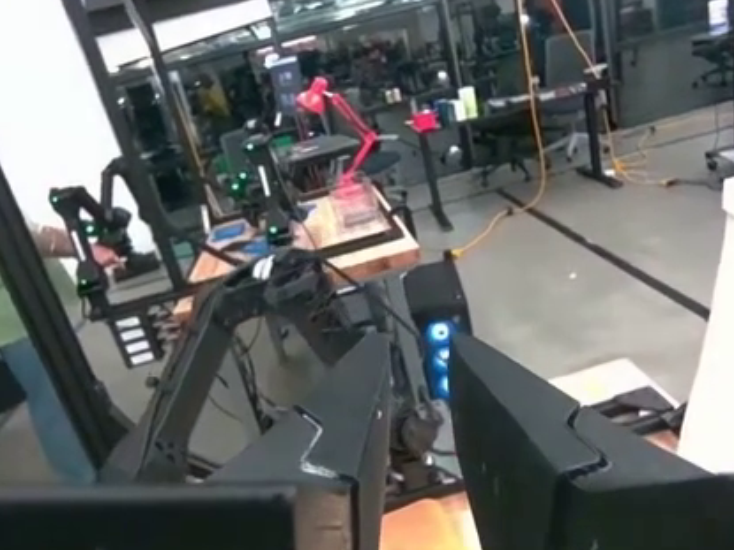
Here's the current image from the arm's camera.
Point (121, 41) and point (315, 121): which of them is farther from the lens? point (121, 41)
What's the distance from my viewpoint to point (39, 271), in feet? Leave out the unit. 2.1
How far is point (39, 271) located from point (121, 41), in feet? Leave out the unit. 12.8
What's the depth to point (266, 285), in feet? Leave out the unit. 1.9
